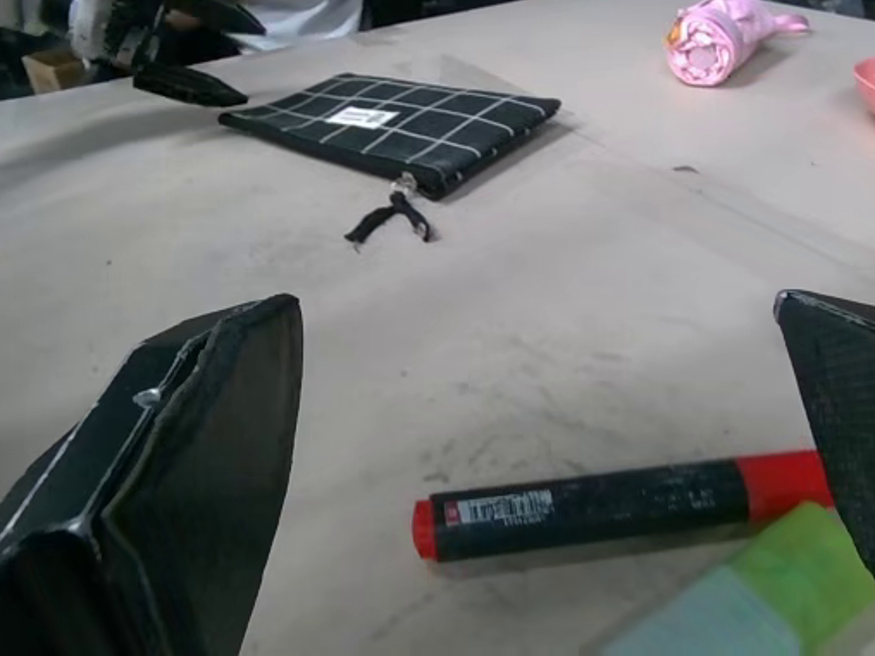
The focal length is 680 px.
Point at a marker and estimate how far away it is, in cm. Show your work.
Location: (741, 491)
Endpoints: (616, 472), (624, 537)
Size in the image = √((624 - 616)² + (537 - 472)²) = 65 px
True size ≈ 1.7 cm
Distance = focal length · true size / size in the image = 680 · 1.7 / 65 = 17.8 cm
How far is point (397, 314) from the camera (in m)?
0.296
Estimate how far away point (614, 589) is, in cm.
18.2
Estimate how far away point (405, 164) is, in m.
0.389
